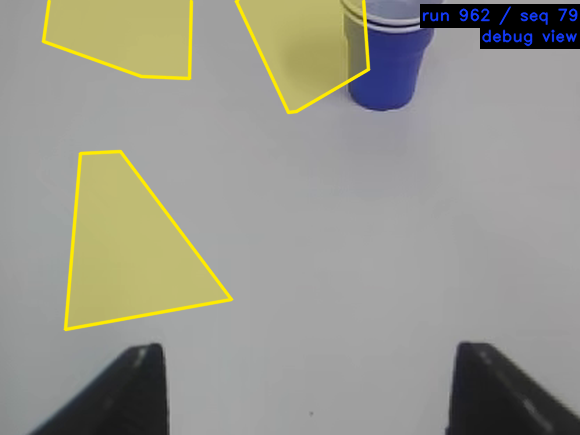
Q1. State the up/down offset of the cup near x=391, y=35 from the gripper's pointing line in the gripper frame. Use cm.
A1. Up: 2.2 cm.

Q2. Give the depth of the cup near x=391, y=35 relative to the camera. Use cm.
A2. 43.9 cm.

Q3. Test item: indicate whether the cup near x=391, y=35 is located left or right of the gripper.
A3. Right.

